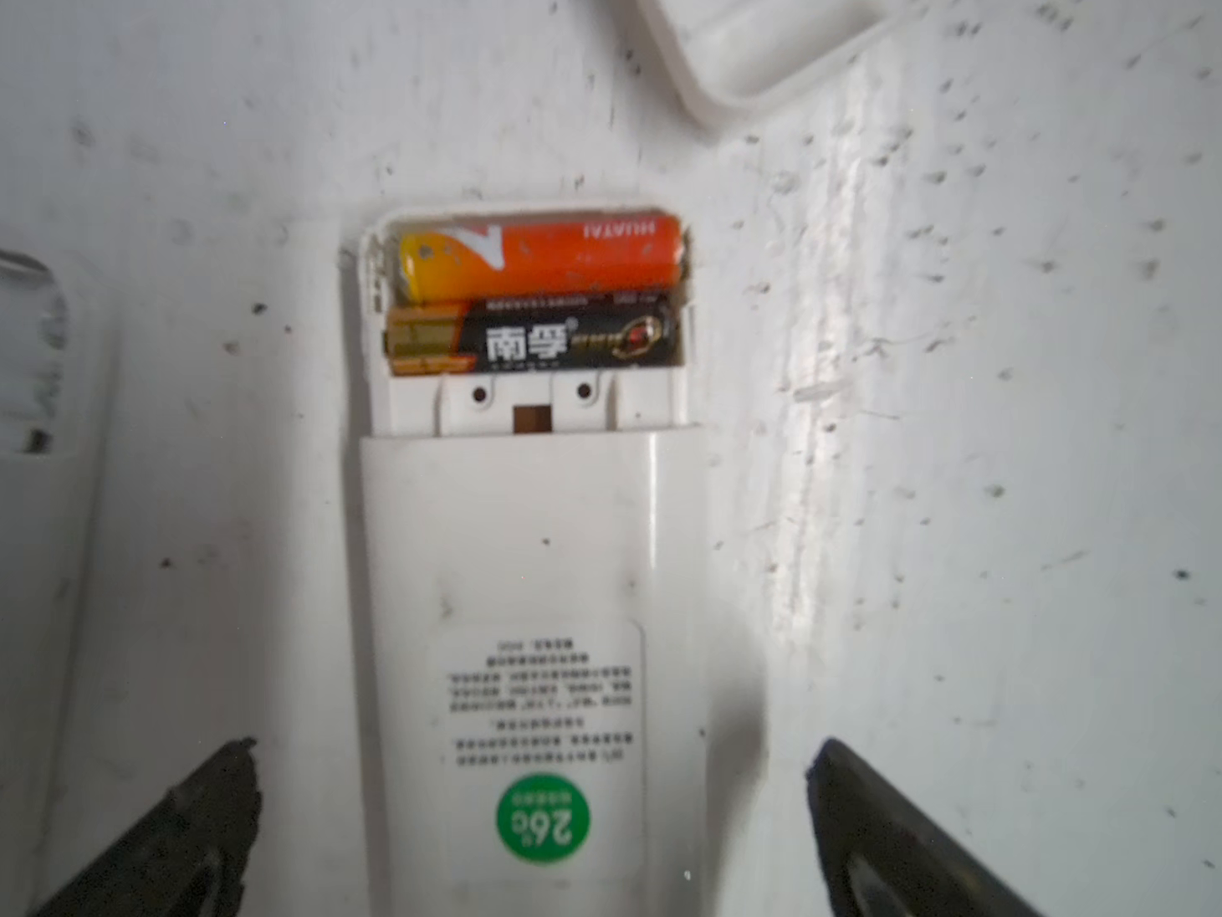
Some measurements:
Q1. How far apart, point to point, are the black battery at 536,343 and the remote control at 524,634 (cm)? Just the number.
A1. 4.1

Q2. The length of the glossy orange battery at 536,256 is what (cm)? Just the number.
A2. 4.2

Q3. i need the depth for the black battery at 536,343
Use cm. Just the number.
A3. 8.4

